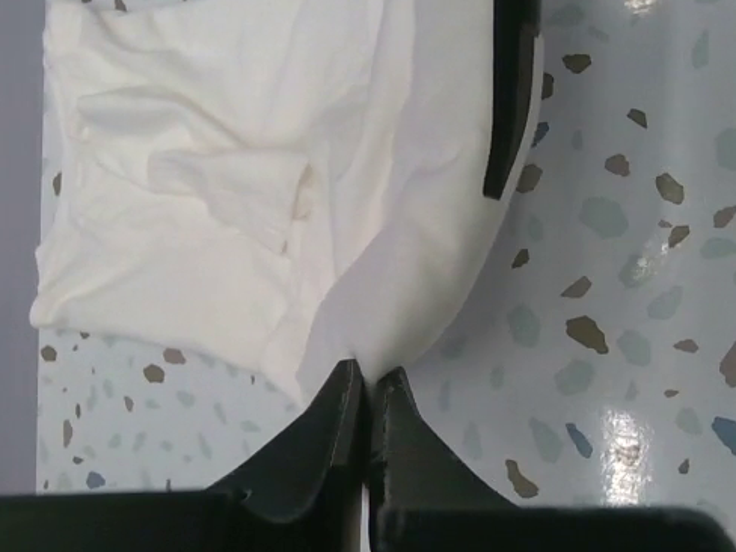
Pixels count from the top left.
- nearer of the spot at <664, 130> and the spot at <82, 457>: The spot at <664, 130>
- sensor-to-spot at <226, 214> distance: 35.5 centimeters
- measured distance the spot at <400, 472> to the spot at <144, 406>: 35.5 centimeters
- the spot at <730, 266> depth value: 21.6 centimeters
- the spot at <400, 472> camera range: 8.0 centimeters
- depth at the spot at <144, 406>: 39.6 centimeters
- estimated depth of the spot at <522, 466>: 25.9 centimeters
